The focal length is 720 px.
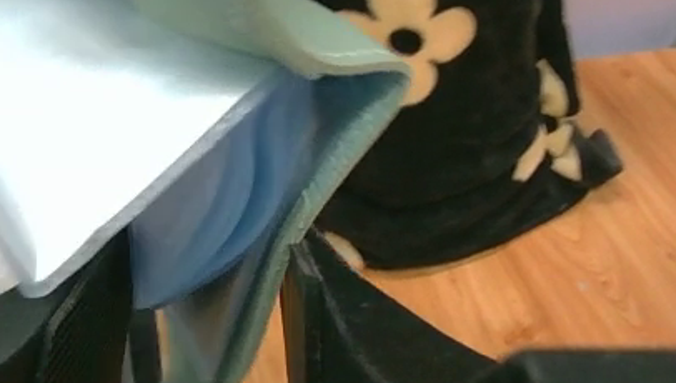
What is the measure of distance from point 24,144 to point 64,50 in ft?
0.055

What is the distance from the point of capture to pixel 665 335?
620 mm

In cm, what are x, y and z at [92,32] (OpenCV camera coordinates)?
(-3.9, -2.5, 10.9)

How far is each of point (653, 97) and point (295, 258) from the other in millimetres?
794

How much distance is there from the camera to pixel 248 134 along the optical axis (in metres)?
0.111

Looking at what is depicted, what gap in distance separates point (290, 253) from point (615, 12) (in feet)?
2.792

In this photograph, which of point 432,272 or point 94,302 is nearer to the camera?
point 94,302

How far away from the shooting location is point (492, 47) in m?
0.541

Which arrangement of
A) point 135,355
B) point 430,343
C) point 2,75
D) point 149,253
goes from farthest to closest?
point 135,355 → point 149,253 → point 2,75 → point 430,343

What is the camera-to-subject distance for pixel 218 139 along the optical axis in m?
0.104

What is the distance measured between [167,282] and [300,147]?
36 mm

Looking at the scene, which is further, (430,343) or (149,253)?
(149,253)

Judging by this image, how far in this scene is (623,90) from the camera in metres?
0.828

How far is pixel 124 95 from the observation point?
0.104 m

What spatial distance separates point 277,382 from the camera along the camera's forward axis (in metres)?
0.551

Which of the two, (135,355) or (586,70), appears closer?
(135,355)

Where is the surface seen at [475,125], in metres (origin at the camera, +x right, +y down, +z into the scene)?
(0.104, -0.052, 0.575)

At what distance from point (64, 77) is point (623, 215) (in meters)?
0.669

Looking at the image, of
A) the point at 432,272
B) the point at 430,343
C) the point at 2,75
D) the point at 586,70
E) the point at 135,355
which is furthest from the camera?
the point at 586,70

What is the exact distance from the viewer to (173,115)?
102 millimetres

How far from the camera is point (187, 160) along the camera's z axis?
0.101 m

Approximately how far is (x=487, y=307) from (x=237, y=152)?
53.2 cm

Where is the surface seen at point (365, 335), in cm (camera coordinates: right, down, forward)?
(0.3, 1.7, 8.6)
